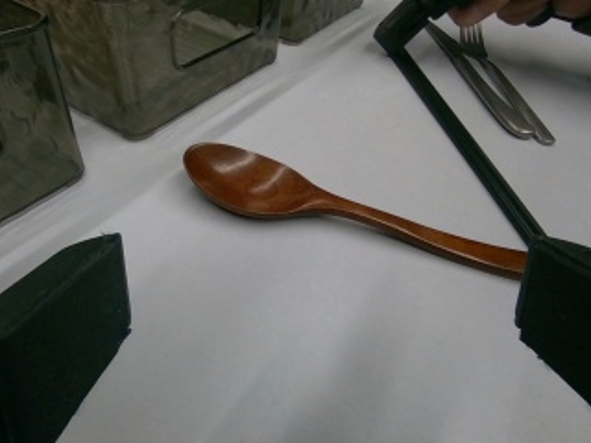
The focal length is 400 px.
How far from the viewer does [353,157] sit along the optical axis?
24.7cm

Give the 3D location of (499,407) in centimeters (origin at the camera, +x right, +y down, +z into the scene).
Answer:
(7.7, 7.1, 15.3)

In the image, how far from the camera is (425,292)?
0.185 meters

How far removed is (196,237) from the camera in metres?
0.189

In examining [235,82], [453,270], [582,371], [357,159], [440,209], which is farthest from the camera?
[235,82]

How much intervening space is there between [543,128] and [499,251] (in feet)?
0.500

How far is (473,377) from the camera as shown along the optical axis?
0.523 ft

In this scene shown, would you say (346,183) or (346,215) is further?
(346,183)

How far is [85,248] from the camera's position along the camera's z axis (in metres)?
0.077

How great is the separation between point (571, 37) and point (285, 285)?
0.472 metres

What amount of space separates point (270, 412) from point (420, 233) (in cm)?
11.0

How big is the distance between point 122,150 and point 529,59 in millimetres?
381

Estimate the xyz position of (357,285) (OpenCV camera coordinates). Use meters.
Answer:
(0.028, 0.029, 0.183)

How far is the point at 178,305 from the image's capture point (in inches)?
6.42

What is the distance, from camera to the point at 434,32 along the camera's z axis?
0.395 m

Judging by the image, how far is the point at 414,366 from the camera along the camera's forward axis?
0.159 meters

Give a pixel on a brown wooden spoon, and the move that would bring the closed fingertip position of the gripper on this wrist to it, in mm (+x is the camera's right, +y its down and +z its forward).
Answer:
[311, 198], offset (1, -19, 87)

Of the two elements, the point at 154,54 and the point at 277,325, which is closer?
the point at 277,325
